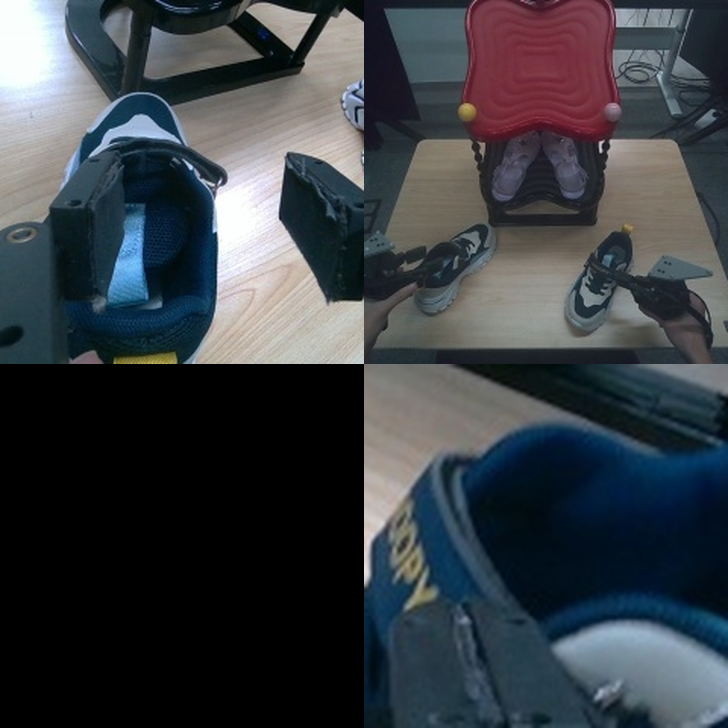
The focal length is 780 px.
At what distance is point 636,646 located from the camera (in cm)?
11.6

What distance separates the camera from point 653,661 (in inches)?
4.59

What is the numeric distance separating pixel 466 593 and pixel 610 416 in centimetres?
21.5

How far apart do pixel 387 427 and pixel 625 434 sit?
0.304ft

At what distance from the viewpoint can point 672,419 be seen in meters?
0.30

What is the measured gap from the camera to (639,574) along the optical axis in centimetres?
17.6

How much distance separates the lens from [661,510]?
171 mm

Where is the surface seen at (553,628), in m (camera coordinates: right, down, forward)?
(0.001, 0.011, 0.101)

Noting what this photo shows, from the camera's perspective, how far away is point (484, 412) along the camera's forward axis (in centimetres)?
32.3

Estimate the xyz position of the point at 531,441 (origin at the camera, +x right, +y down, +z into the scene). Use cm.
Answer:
(-0.3, -1.9, 14.7)

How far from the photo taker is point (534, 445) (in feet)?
0.48

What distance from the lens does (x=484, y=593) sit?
106 millimetres

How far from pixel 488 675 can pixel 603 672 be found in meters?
0.03

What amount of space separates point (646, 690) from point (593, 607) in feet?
0.05

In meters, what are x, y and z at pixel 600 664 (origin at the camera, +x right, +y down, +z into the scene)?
(0.007, 0.017, 0.113)

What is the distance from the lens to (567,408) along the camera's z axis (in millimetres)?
322
